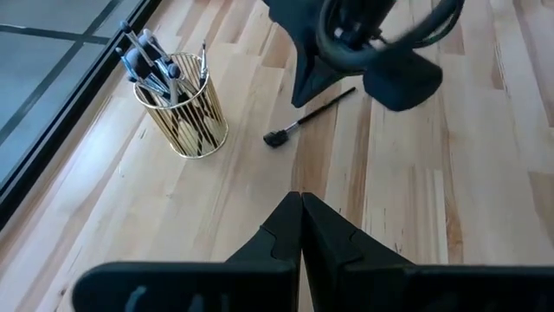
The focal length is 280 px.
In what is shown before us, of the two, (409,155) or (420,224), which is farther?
(409,155)

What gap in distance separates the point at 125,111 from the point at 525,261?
51.5cm

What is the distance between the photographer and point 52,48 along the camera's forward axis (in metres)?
1.865

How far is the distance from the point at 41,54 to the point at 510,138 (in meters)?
2.476

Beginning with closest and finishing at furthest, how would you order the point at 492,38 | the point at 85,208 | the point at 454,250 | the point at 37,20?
the point at 454,250, the point at 85,208, the point at 492,38, the point at 37,20

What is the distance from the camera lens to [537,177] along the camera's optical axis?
320 millimetres

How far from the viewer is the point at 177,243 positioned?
0.306 m

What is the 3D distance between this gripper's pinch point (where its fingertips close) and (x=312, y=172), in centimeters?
23.3

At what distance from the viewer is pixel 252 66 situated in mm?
437

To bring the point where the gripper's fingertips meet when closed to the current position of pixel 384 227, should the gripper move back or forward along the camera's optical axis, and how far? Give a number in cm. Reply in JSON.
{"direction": "forward", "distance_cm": 19.2}

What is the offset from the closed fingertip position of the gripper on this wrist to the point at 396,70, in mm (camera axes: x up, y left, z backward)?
(85, -78, -100)

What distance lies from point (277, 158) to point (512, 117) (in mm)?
311

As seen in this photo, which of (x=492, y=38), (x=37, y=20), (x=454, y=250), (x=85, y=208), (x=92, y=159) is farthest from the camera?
(x=37, y=20)

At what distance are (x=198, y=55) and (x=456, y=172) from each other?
0.409m

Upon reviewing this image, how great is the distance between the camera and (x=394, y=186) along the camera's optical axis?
32.5 centimetres

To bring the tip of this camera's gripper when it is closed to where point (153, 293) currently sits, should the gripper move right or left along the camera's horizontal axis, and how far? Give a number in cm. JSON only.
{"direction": "left", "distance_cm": 2.6}

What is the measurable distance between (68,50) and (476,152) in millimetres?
2330

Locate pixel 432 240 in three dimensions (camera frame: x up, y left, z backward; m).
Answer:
(-0.085, -0.161, -0.292)

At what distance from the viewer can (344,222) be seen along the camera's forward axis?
0.261 ft

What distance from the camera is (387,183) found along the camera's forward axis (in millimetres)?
327

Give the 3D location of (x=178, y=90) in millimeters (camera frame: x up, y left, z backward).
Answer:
(70, 103, -288)

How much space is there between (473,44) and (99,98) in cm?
58.4

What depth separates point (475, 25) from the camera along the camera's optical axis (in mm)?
456

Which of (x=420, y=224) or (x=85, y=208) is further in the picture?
(x=85, y=208)

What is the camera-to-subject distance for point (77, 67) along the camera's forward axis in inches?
69.14

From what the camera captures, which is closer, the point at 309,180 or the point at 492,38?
the point at 309,180

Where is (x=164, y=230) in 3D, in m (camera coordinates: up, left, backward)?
(-0.081, 0.129, -0.314)
